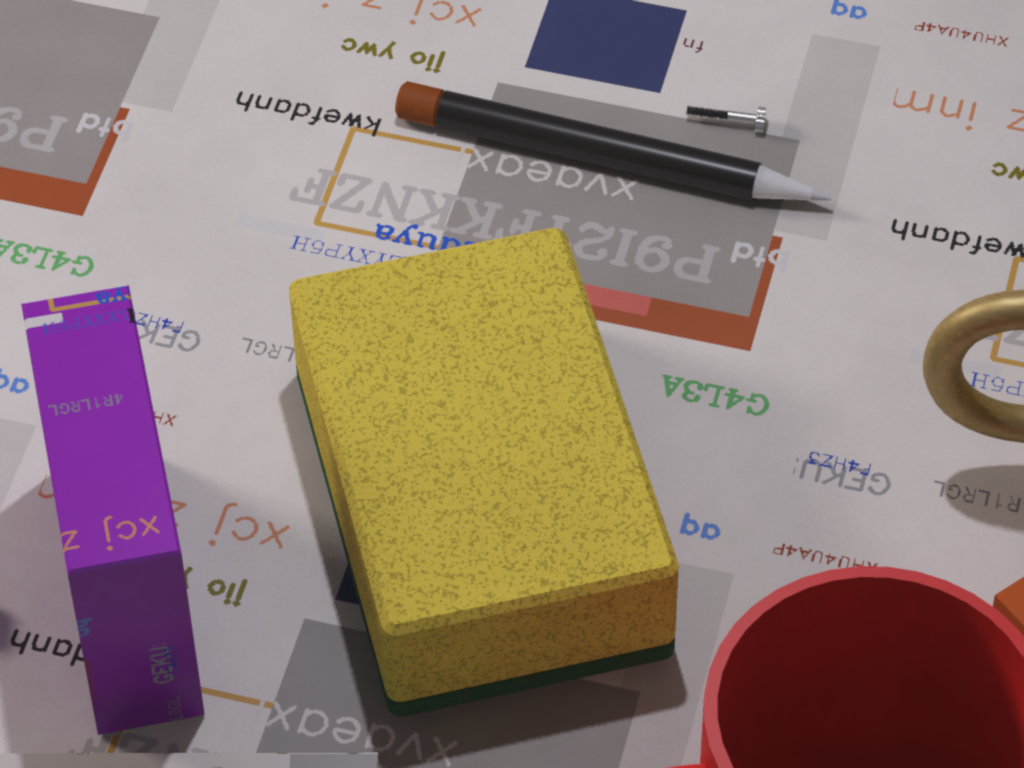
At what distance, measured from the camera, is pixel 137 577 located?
2.786 ft

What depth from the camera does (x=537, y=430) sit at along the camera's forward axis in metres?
0.906

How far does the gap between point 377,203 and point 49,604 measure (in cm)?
15.6

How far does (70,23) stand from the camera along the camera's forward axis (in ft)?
3.431

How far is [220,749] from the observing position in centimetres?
89.6

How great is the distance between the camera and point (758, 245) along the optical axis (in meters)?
0.993

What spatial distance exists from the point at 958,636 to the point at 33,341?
236mm

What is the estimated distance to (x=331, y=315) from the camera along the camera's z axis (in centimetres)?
92.9

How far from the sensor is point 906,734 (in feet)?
2.848

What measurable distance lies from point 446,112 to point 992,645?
26.8cm

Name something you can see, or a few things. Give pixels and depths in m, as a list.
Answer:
- box [114, 509]: 0.853 m
- pen [596, 144]: 1.003 m

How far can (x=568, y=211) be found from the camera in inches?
39.41

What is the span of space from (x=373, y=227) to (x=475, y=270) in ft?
0.225

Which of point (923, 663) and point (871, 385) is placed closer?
point (923, 663)

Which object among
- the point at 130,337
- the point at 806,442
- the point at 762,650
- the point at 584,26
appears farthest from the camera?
the point at 584,26

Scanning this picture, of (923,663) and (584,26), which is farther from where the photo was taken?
(584,26)

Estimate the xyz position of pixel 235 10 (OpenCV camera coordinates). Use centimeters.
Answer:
(-8.0, -10.8, 104.8)

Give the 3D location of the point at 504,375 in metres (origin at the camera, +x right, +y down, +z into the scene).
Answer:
(-0.002, -0.002, 0.916)
